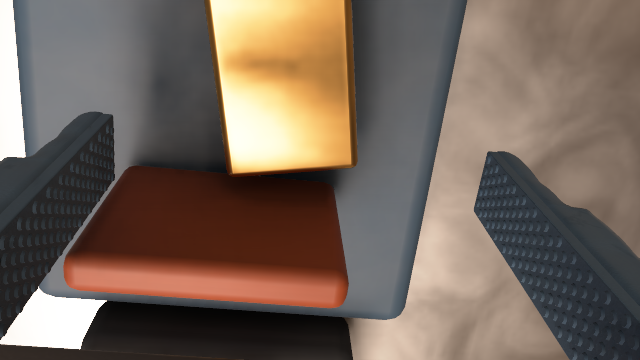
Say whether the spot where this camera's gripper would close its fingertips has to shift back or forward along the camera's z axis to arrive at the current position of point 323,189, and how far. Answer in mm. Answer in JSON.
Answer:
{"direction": "forward", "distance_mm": 39}

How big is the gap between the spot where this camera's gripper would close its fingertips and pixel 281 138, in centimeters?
1.5

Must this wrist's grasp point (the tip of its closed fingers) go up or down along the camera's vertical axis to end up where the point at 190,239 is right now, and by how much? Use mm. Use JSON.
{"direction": "down", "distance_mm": 25}

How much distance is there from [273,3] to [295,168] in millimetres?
60

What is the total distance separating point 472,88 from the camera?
27.7 cm

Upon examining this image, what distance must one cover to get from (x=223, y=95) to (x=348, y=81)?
0.04 m

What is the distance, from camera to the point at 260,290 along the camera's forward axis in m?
0.19

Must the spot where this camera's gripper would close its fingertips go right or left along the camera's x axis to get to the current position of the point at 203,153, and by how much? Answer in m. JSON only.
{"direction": "left", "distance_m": 0.043}

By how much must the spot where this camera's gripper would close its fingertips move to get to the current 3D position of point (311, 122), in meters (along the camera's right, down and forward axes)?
(0.003, -0.015, 0.007)

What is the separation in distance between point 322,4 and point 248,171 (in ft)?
0.22

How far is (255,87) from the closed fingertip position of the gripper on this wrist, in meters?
0.03

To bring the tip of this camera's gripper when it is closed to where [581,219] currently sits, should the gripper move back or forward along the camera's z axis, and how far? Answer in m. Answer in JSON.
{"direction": "back", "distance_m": 0.048}

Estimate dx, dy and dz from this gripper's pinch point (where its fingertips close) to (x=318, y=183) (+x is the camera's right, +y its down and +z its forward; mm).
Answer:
(6, 7, 44)

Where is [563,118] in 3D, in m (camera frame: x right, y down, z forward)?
(0.117, -0.030, 0.284)

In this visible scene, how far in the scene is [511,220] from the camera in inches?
7.21

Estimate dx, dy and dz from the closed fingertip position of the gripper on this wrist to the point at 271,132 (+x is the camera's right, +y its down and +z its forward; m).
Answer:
(-0.011, -0.012, 0.008)

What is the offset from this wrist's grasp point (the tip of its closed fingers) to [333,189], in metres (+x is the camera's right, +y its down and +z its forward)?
(0.012, 0.010, 0.046)

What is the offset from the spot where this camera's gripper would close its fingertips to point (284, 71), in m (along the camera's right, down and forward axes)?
(-0.006, -0.033, -0.001)

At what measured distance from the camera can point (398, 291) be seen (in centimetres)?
28.4

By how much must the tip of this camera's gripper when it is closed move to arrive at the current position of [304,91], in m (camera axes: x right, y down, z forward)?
(0.001, -0.026, 0.002)
